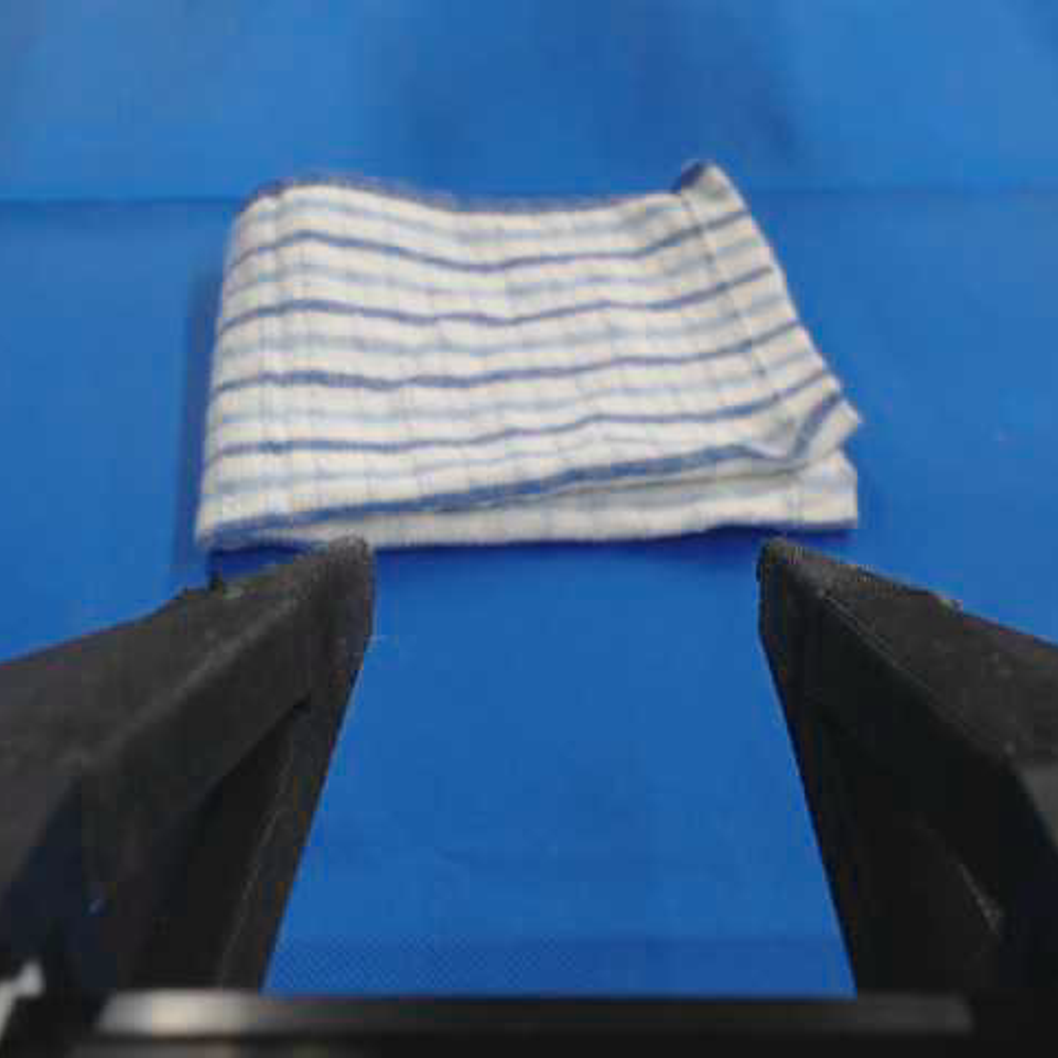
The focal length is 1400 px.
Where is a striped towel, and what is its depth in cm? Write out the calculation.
Location: (446, 373)
Edges: (214, 371), (811, 344)
Size in pixels = √((811 − 214)² + (371 − 344)²) = 598 px
Actual size ≈ 17.5 cm
Depth = focal length × actual size ÷ size in pixels = 1400 × 17.5 ÷ 598 = 41.0 cm
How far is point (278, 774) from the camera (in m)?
0.137
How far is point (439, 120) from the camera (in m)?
0.533
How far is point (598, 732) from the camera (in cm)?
34.0
